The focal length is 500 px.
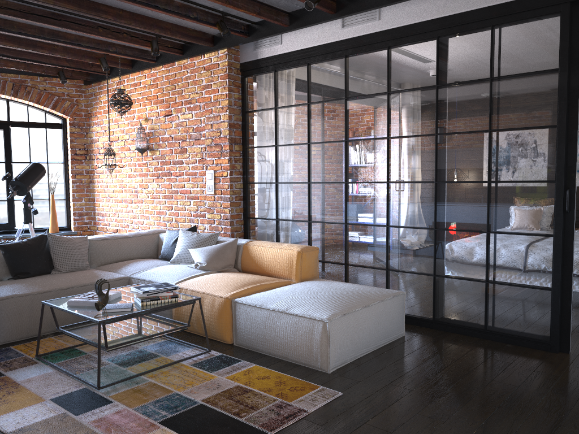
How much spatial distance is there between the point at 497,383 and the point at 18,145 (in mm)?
43792

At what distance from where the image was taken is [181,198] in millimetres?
5803

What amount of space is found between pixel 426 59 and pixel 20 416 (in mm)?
3643

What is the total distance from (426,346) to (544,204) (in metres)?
1.30

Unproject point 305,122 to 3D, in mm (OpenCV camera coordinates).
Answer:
(149, -939, 4805)

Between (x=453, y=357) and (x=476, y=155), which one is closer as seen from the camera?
(x=453, y=357)

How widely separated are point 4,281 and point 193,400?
2.41 metres

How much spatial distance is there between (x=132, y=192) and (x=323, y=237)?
297 centimetres

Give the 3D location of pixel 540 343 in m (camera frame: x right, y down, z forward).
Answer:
(1.78, 0.87, 3.54)

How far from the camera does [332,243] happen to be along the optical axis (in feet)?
15.4

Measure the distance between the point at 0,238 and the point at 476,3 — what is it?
20.4ft

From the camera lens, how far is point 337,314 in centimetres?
323

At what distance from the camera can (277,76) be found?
4999 millimetres

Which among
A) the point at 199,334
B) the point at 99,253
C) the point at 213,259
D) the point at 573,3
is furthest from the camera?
the point at 99,253

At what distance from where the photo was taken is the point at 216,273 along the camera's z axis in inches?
175

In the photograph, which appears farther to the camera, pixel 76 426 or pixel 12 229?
pixel 12 229

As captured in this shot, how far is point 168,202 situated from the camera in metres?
5.97

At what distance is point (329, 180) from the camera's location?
466cm

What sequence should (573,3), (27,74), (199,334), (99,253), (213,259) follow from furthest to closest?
1. (27,74)
2. (99,253)
3. (213,259)
4. (199,334)
5. (573,3)

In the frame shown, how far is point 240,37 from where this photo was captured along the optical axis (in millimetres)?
4950

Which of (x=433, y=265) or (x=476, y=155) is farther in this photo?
(x=433, y=265)

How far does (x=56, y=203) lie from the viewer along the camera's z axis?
4123cm

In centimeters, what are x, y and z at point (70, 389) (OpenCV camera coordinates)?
(-128, 99, 293)
